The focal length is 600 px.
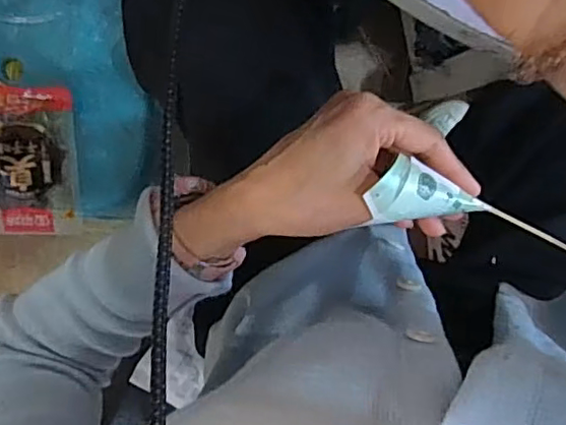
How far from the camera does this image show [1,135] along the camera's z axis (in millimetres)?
548

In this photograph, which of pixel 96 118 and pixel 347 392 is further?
pixel 96 118

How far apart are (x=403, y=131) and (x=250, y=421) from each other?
0.550 feet

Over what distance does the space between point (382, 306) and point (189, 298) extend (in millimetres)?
122

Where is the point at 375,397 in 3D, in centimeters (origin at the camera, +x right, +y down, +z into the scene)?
(3.7, 7.5, 24.3)

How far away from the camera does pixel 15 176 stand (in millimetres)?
560

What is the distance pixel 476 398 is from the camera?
9.26 inches

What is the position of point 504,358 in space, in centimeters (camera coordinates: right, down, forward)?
(9.7, 6.4, 26.7)

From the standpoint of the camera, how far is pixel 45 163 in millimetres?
567

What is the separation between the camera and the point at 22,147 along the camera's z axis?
55.5 cm

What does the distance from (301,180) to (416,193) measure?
0.062 meters

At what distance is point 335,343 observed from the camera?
0.281m

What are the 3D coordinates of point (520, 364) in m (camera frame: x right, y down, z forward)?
(0.104, 0.066, 0.265)

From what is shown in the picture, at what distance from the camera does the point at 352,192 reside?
319 millimetres

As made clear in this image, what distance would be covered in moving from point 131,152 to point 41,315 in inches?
10.17

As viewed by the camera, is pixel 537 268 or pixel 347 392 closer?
pixel 347 392

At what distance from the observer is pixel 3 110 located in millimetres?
556

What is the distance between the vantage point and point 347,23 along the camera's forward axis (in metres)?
1.011

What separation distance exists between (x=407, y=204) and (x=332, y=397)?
0.122 m

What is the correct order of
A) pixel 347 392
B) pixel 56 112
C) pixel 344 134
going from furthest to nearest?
pixel 56 112 → pixel 344 134 → pixel 347 392

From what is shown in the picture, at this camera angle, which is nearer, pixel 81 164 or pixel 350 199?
pixel 350 199

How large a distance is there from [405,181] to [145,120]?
34.8 centimetres

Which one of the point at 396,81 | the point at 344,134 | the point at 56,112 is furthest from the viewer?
the point at 396,81
